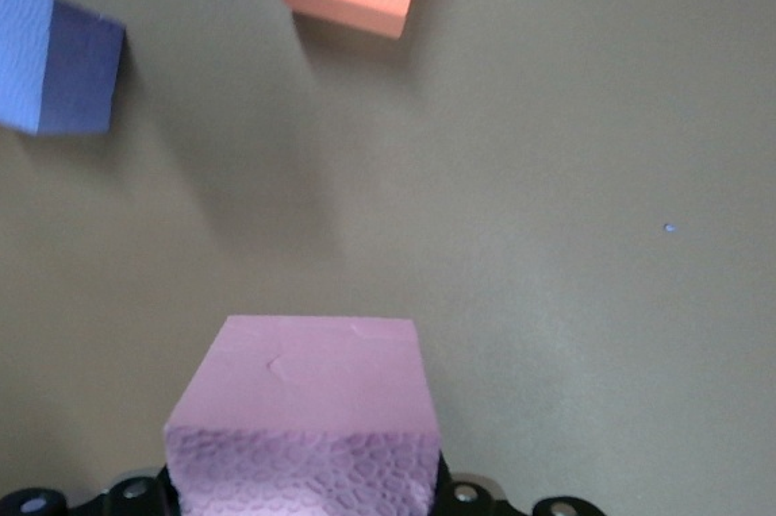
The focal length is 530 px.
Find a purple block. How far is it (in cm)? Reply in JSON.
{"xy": [303, 432], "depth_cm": 10.8}
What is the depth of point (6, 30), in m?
0.222
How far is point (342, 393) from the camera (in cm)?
12.0
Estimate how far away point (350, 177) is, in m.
0.289
